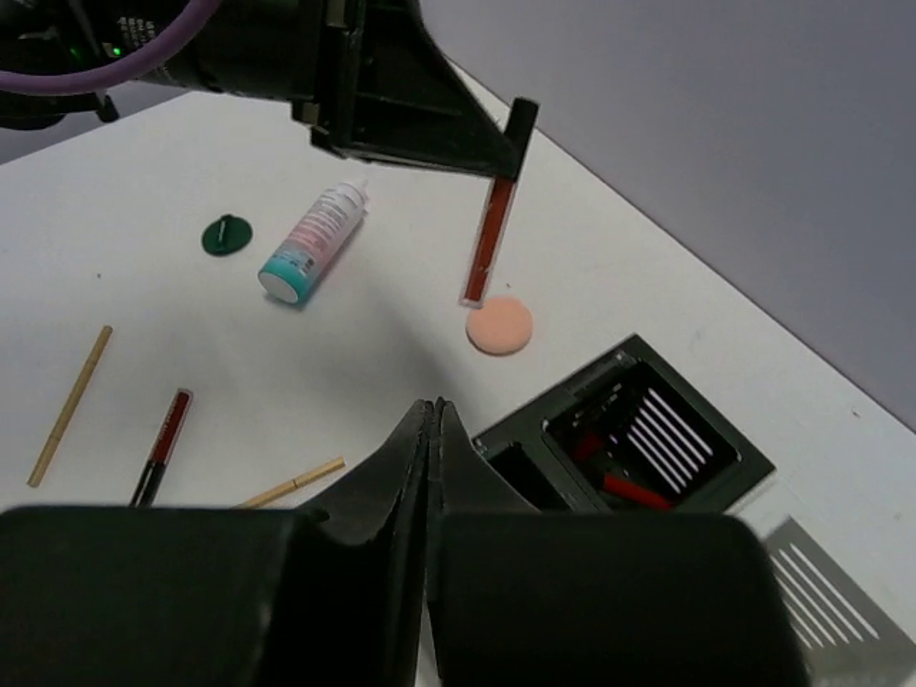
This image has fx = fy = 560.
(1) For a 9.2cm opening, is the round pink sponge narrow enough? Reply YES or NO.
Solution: YES
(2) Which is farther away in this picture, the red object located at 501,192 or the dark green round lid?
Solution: the dark green round lid
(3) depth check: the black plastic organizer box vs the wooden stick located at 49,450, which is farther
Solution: the wooden stick
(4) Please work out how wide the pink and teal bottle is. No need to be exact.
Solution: 4cm
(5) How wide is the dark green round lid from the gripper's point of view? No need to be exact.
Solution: 5cm
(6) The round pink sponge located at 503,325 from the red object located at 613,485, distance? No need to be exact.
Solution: 19cm
